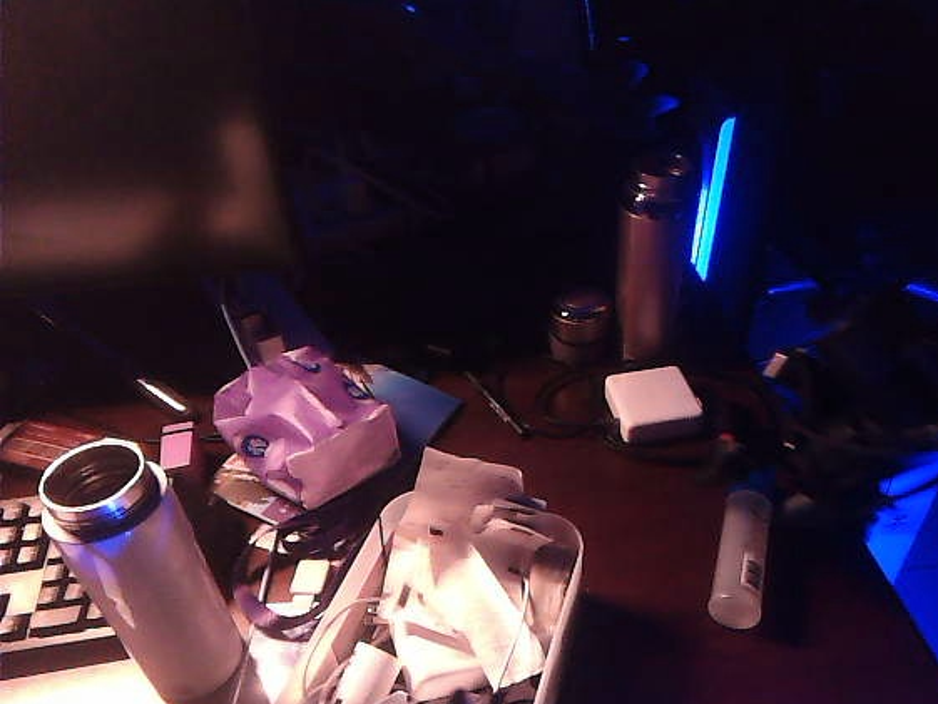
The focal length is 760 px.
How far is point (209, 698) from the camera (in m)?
0.539
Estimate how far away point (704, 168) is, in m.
1.013
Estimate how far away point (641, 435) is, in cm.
72.0
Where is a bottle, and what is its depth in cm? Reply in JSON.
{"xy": [738, 589], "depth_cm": 56.5}
